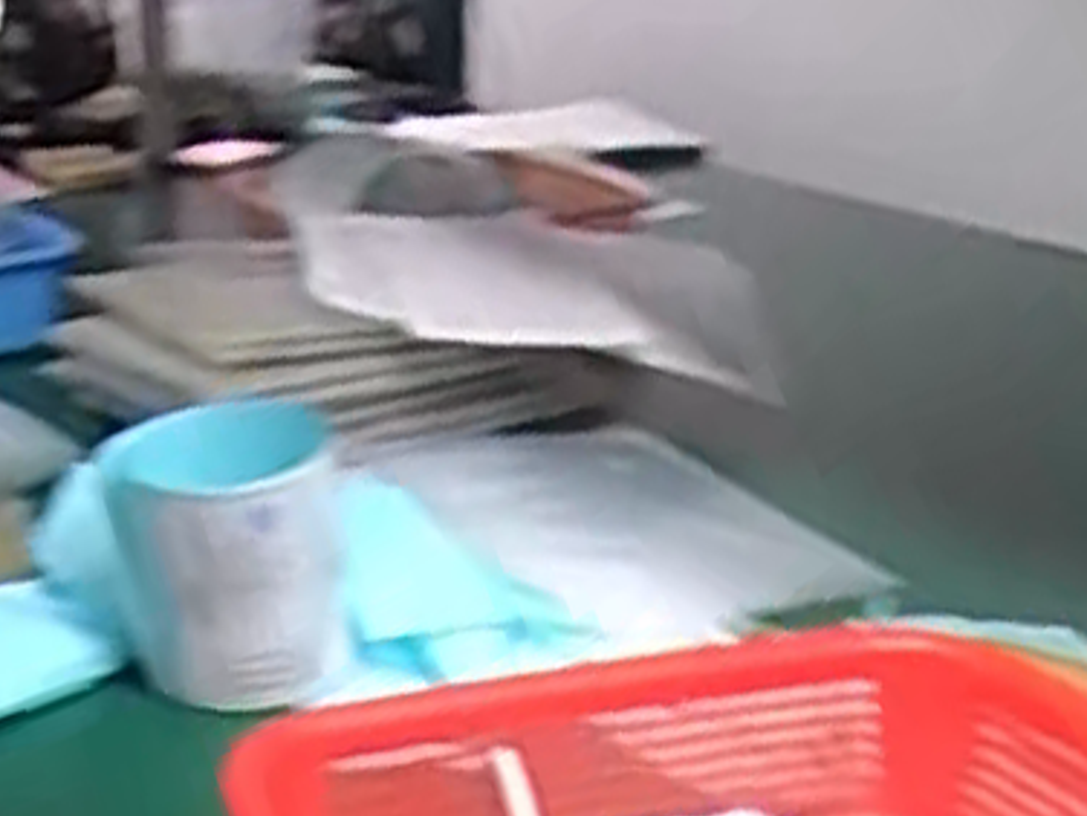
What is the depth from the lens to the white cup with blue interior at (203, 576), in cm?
82.2
